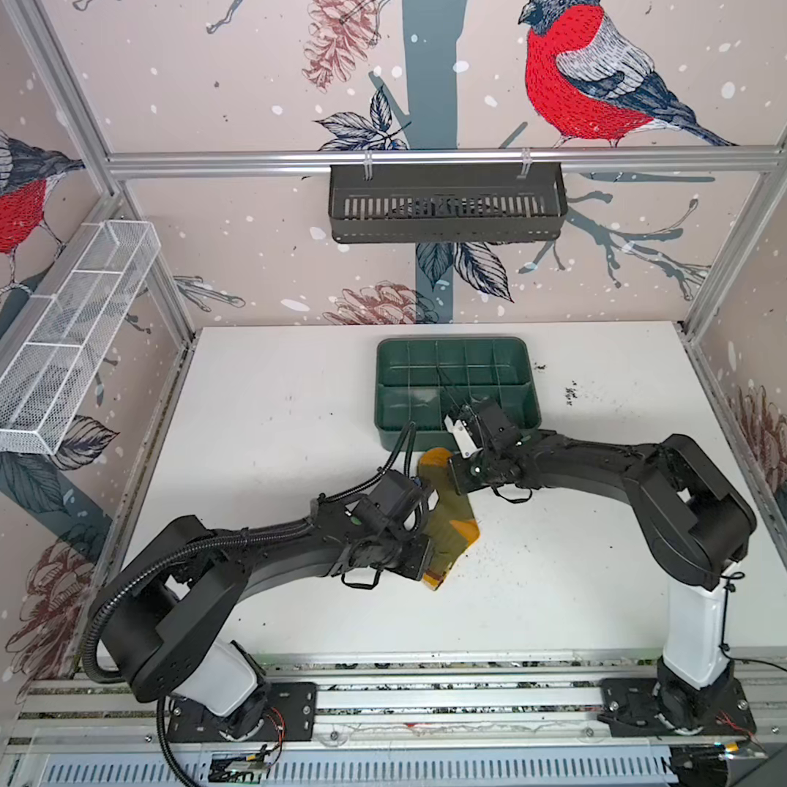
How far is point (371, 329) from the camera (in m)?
1.26
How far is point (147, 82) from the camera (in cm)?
85.2
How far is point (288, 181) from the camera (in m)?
1.00
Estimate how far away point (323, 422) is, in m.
1.08
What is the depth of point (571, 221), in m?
1.07
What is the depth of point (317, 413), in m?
1.08
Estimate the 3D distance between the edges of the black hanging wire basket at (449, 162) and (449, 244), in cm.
16.5
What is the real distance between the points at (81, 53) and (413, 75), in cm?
51.1
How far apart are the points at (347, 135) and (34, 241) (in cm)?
52.2
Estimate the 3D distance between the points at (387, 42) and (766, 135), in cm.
66.6
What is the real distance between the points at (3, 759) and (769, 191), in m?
1.50
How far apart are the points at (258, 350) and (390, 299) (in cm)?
31.9
